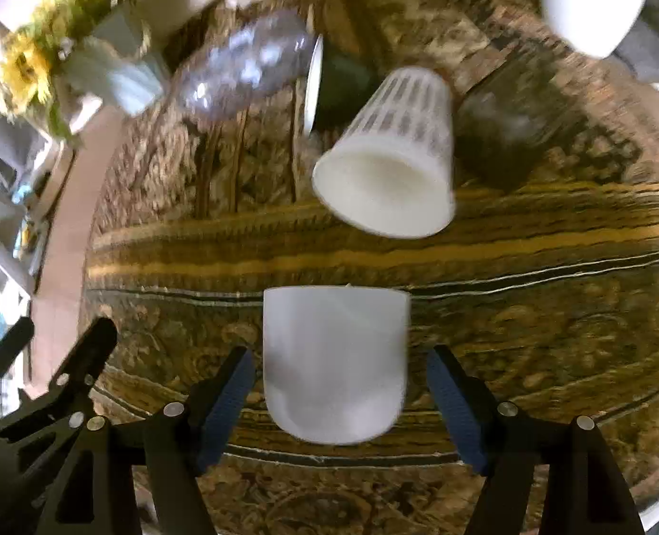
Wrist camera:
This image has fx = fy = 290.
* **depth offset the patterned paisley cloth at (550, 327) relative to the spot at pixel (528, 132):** 2.2 cm
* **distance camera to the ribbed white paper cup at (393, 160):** 11.7 cm
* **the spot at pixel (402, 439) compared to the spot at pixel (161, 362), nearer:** the spot at pixel (402, 439)
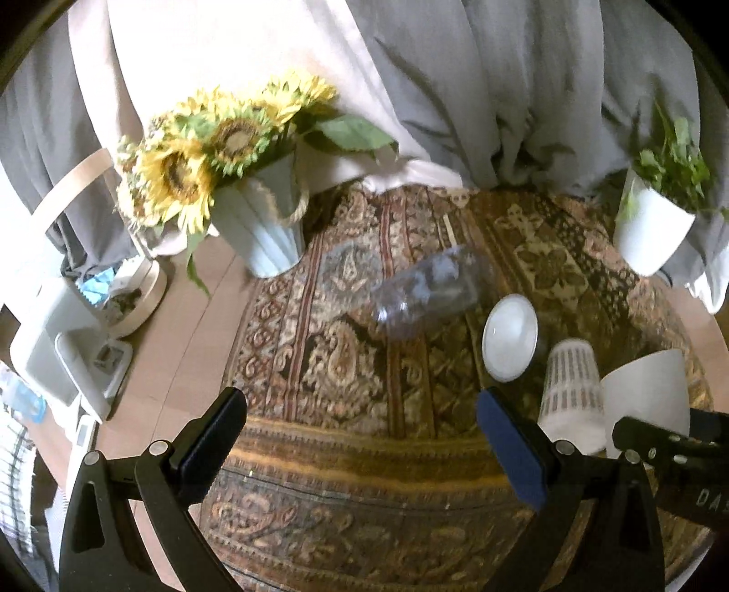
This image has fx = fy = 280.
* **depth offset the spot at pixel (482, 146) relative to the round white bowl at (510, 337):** 10.1 cm
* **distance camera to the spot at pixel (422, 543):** 16.3 cm
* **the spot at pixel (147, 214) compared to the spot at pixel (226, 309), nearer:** the spot at pixel (147, 214)
